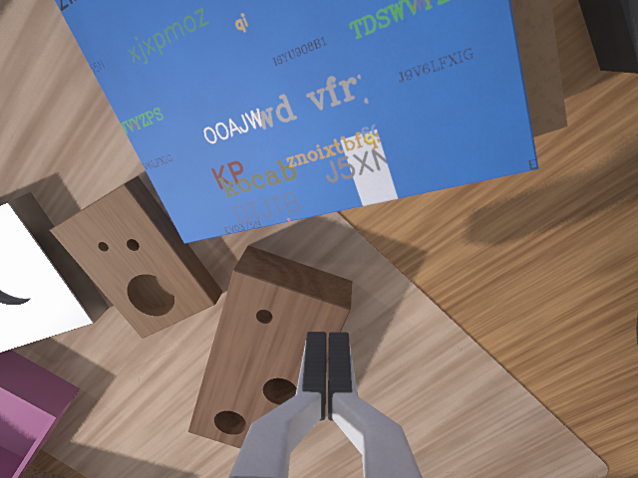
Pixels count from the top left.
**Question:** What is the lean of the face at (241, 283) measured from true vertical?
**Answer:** Approx. 90°

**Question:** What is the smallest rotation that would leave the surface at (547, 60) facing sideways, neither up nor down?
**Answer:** Approx. 90°

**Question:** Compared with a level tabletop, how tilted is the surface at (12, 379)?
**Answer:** Approx. 90°

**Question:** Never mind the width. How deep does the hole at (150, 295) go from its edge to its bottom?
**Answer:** Approx. 1 cm

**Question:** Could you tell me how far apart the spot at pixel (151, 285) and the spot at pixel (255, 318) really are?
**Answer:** Approx. 6 cm

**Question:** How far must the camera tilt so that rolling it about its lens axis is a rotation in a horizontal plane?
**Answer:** Approx. 25°

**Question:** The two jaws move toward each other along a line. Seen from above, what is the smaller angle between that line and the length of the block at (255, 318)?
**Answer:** Approx. 72°

